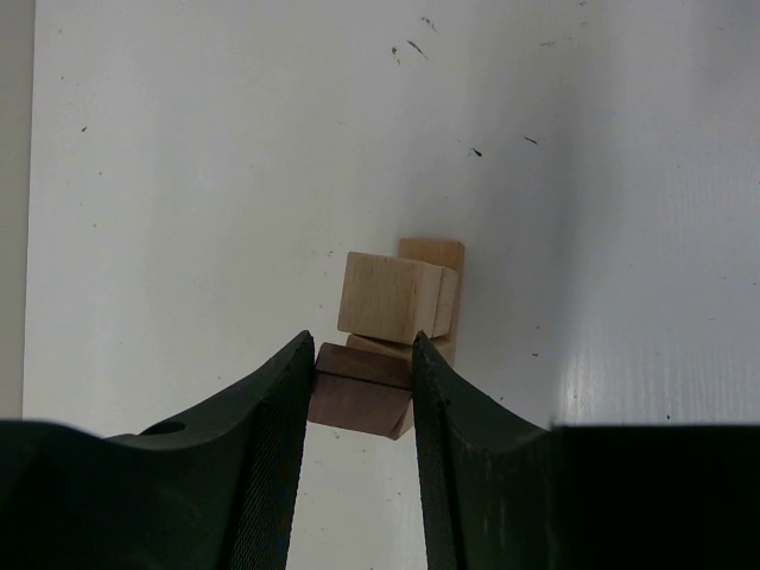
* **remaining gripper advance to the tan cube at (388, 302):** 21 mm.
